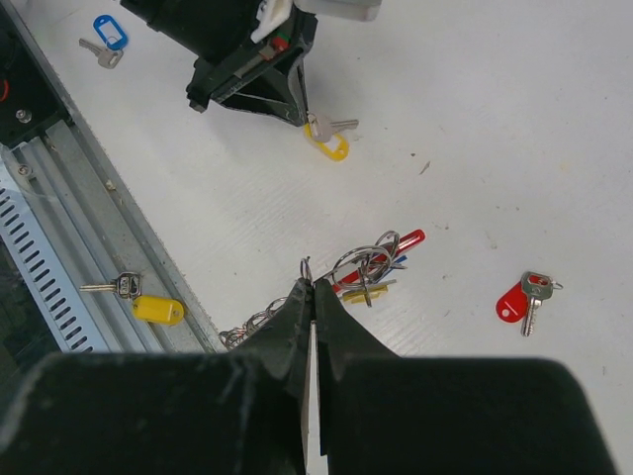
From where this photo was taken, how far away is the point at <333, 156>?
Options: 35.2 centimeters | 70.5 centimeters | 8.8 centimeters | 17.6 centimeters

35.2 centimeters

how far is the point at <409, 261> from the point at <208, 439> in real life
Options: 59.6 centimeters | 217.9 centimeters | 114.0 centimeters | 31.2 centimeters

31.2 centimeters

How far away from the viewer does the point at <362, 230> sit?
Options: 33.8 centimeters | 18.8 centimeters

33.8 centimeters

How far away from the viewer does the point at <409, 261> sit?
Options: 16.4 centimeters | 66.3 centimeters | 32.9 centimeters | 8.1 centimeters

32.9 centimeters

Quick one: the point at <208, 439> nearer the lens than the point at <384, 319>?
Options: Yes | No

Yes

